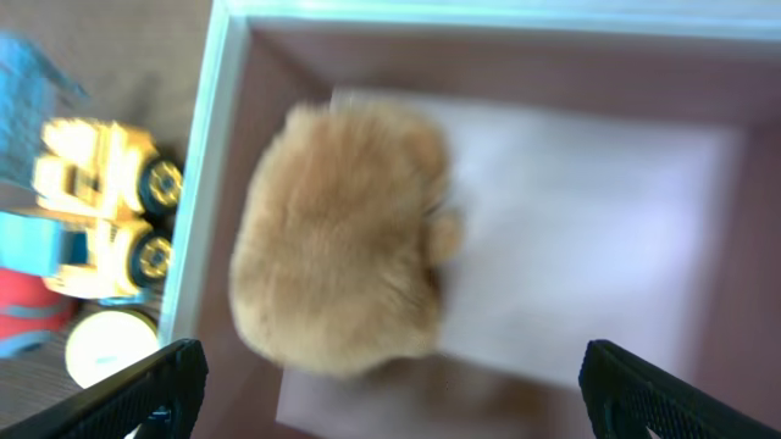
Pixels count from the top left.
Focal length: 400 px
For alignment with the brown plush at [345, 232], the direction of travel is left.
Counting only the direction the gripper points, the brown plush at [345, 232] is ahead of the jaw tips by 4.5 centimetres.
